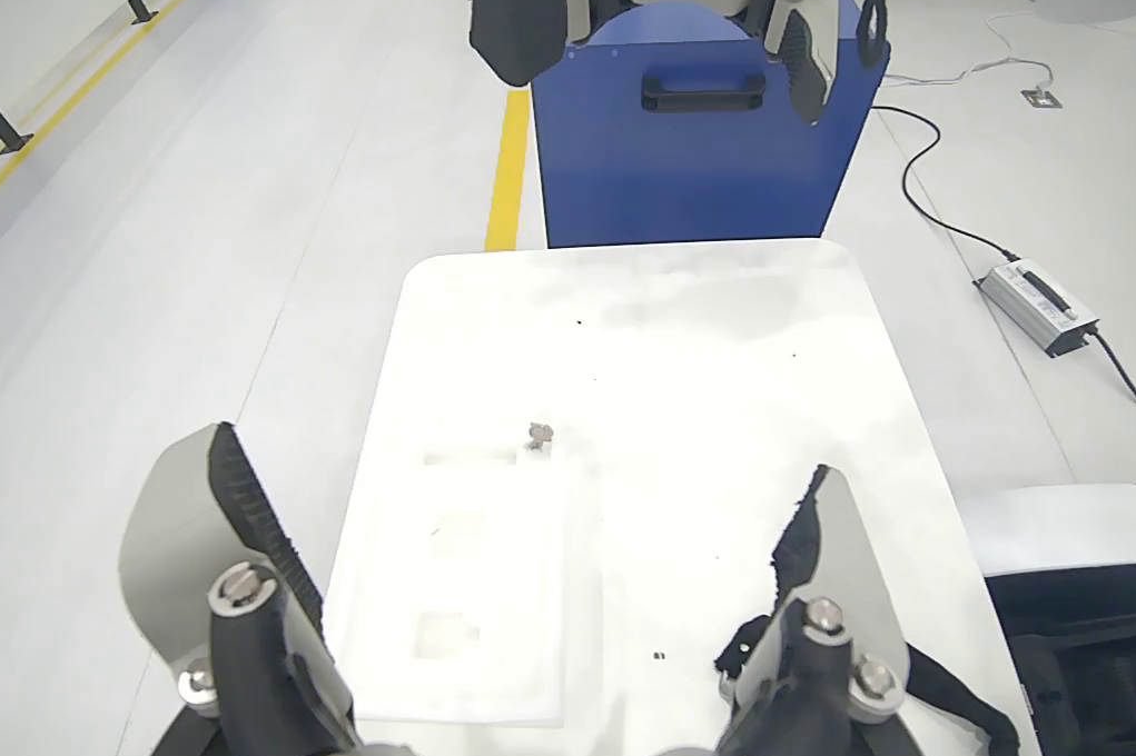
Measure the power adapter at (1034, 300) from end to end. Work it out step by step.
Physical size: about 28.6 cm
Opposite edges: (997, 266), (1083, 345)
Size in pixels = sqrt((1083 - 997)^2 + (345 - 266)^2) = 117 px
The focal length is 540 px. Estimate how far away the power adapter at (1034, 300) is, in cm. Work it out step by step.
Distance = focal length * physical size / size in pixels = 540 * 28.6 / 117 = 132.0 cm
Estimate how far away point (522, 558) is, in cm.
47.4
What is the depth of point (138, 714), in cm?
104.9
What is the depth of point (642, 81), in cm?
61.3
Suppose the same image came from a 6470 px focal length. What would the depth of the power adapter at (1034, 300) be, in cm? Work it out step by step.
Distance = focal length * physical size / size in pixels = 6470 * 28.6 / 117 = 1581.6 cm
